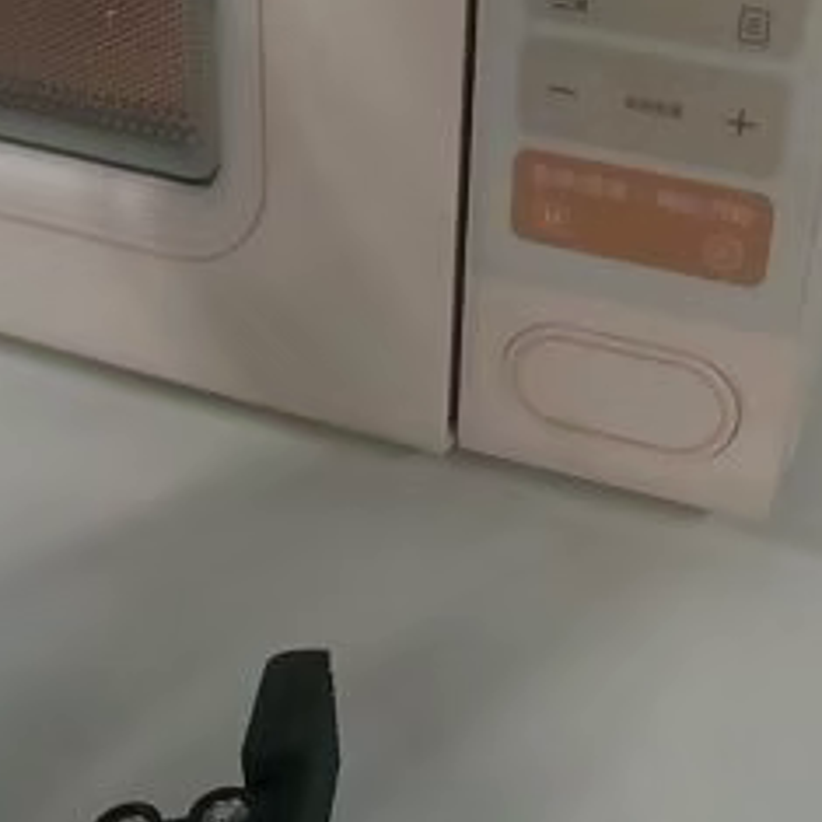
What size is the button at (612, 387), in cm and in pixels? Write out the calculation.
Physical size: about 5.5 cm
Edge pixels: (507, 364), (736, 416)
Apparent size = sqrt((736 - 507)^2 + (416 - 364)^2) = 235 px
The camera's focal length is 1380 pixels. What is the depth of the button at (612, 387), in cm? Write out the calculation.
Depth = focal length * physical size / apparent size = 1380 * 5.5 / 235 = 32.3 cm
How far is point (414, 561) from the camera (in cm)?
32.9
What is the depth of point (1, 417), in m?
0.365
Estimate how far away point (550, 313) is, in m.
0.319
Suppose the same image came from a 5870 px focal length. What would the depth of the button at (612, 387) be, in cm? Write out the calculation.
Depth = focal length * physical size / apparent size = 5870 * 5.5 / 235 = 137.4 cm
